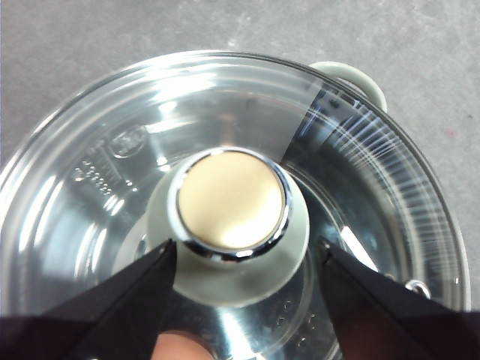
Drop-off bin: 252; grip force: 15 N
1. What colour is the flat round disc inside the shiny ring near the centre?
Pale cream or peach
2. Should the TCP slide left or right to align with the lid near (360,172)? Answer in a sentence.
To center on the lid near (360,172), the arm must translate right.
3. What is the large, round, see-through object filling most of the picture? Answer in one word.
Lid
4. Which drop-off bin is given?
The drop-off bin is 252.
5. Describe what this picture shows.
A clear glass lid with a round, chrome-ringed knob is seen from above on a grey speckled surface, with dark gripper fingers at the bottom edge.
